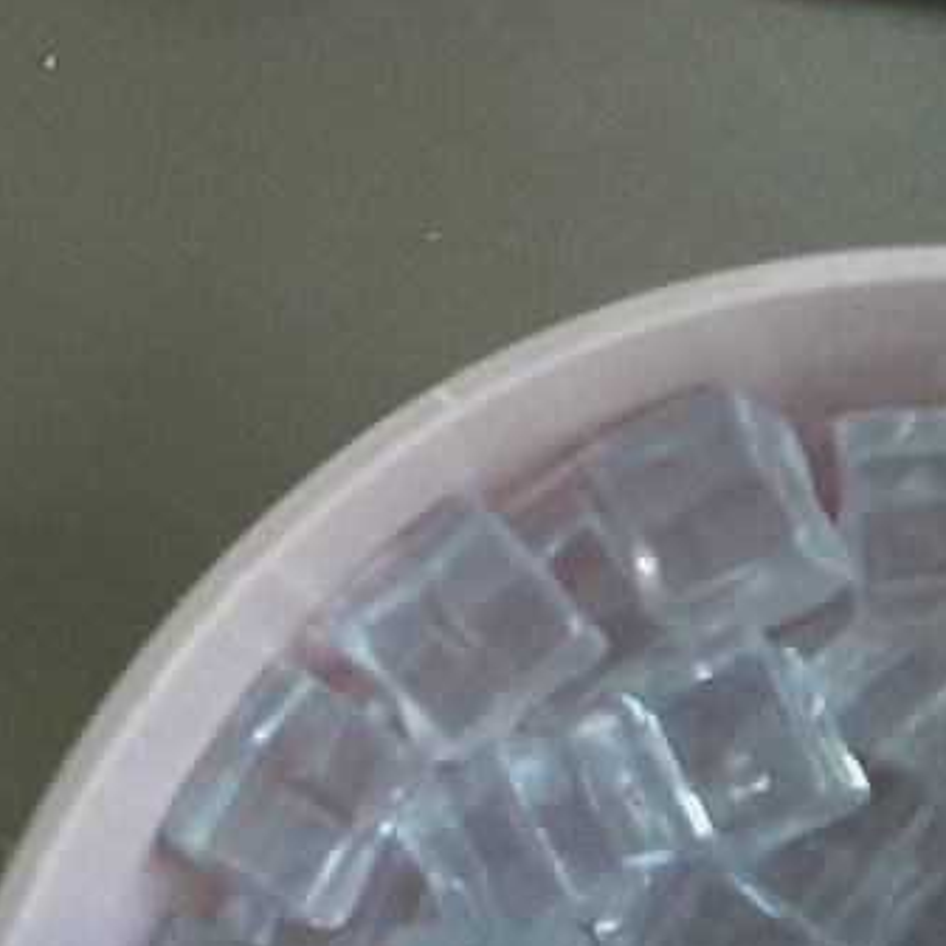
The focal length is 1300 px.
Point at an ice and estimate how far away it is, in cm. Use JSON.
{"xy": [282, 803], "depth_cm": 16.1}
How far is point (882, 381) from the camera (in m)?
0.169
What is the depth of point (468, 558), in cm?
16.5
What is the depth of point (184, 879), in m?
0.161
